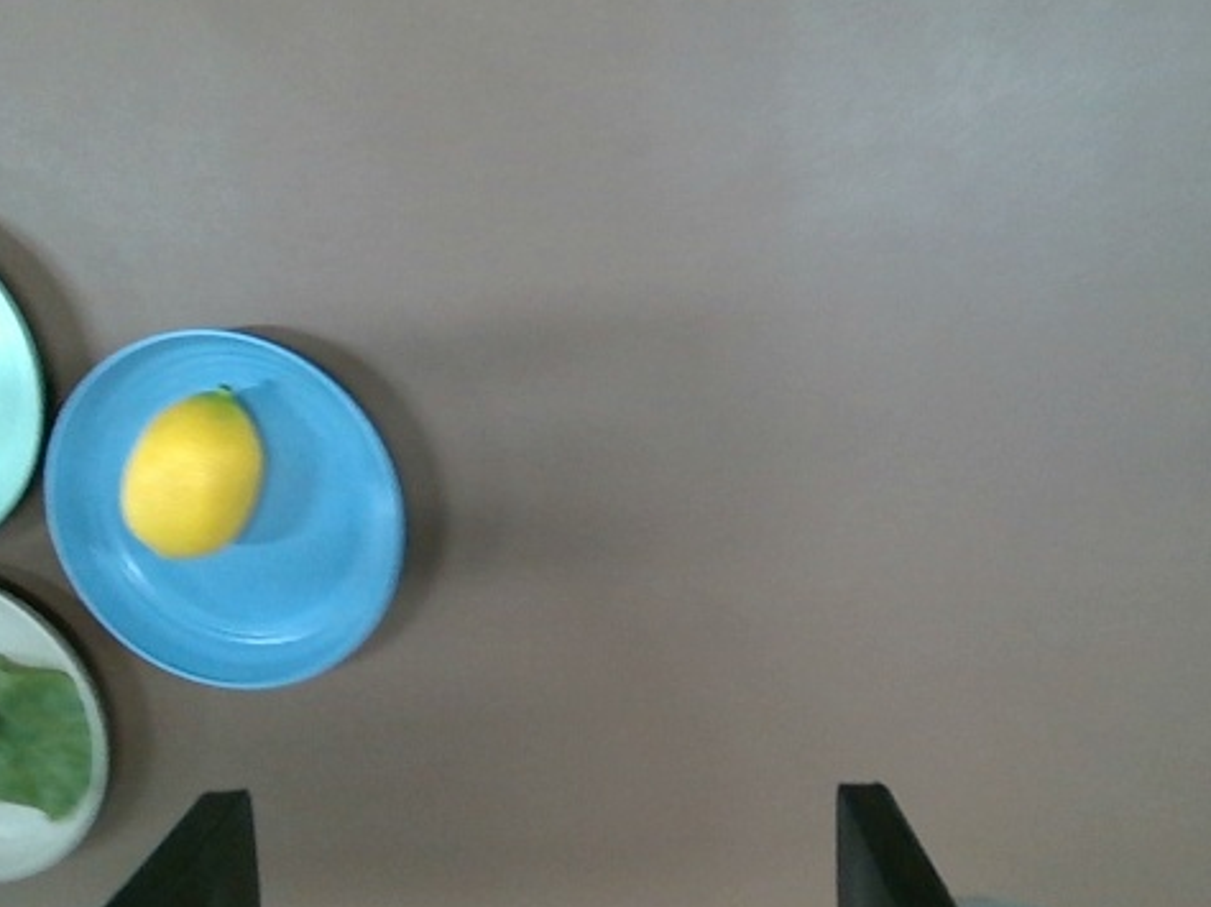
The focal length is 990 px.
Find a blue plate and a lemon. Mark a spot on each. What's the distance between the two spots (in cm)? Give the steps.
Blue plate: pixel (264, 614), depth ≈ 54.6 cm
Lemon: pixel (190, 486), depth ≈ 48.2 cm
Difference in the image plane ≈ 7.5 cm
Depth difference = 54.6 - 48.2 = 6.4 cm
Total distance = √(difference in the image plane² + depth difference²) = √(7.5² + 6.4²) = 9.9 cm
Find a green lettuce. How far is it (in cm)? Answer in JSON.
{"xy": [8, 729], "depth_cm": 58.5}
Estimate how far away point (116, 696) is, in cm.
58.0
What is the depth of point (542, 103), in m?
0.48
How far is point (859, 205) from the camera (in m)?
0.47
